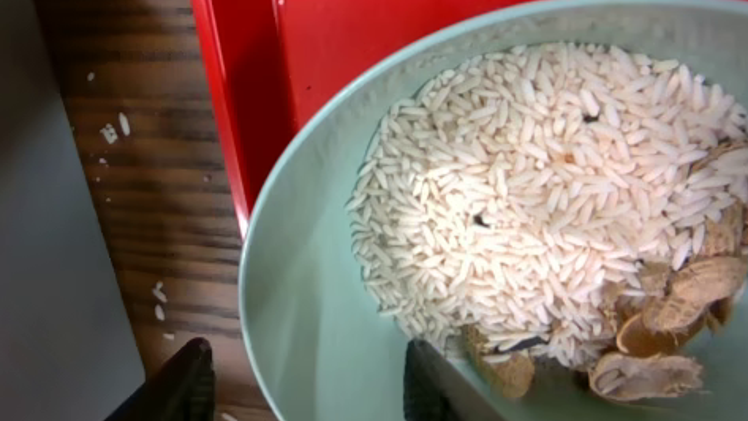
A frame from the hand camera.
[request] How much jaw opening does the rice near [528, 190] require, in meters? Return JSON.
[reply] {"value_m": 0.090}
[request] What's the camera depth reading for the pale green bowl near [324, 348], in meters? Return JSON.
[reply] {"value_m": 0.126}
